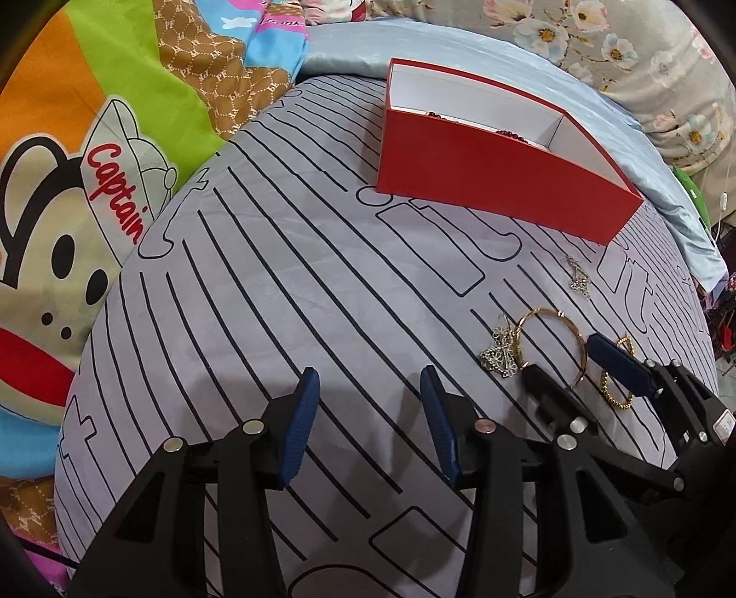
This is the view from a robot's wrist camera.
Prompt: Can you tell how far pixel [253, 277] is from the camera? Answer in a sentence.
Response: Relative to the camera, pixel [253, 277] sits at a depth of 14.8 centimeters.

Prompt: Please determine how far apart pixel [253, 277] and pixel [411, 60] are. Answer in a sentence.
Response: Pixel [411, 60] lies at a distance from pixel [253, 277] of about 28.2 centimeters.

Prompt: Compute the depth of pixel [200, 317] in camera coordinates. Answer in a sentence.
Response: The camera depth at pixel [200, 317] is 13.4 centimeters.

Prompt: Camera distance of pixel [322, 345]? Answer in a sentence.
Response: Pixel [322, 345] has a depth from the camera of 13.5 centimeters.

